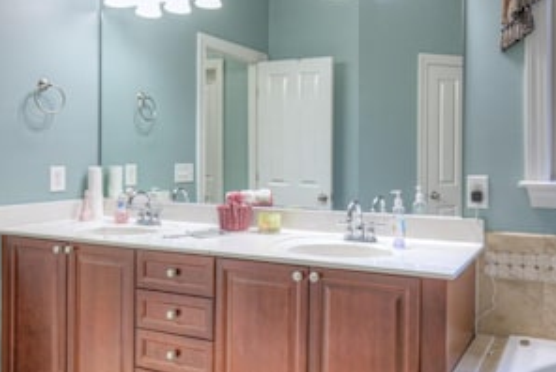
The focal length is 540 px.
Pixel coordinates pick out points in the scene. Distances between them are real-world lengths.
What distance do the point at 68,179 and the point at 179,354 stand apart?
1.27m

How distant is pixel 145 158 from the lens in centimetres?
300

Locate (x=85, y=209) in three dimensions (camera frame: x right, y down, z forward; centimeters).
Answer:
(-95, 11, 296)

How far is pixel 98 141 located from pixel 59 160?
0.87ft

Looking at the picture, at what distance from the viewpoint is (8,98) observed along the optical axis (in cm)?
270

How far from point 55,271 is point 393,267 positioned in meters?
1.55

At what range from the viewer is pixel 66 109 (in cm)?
297

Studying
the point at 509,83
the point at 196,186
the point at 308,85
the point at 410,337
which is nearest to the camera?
the point at 410,337

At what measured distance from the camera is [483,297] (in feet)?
6.67

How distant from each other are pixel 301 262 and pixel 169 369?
0.73m

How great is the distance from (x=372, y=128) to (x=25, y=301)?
5.64 feet

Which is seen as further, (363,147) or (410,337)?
(363,147)

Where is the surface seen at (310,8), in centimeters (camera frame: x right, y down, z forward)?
(16, -79, 238)

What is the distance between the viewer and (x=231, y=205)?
100 inches

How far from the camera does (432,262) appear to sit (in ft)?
5.74

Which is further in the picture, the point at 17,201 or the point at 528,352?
the point at 17,201

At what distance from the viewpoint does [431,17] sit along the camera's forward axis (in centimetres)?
211

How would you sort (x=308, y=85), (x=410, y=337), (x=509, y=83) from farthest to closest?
(x=308, y=85) > (x=509, y=83) > (x=410, y=337)

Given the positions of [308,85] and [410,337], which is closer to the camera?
[410,337]

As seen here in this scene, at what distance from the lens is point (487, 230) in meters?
2.05

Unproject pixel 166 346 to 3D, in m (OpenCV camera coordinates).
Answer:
(-0.40, 0.61, 2.20)

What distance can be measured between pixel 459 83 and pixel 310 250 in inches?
34.7

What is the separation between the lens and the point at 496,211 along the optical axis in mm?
2030
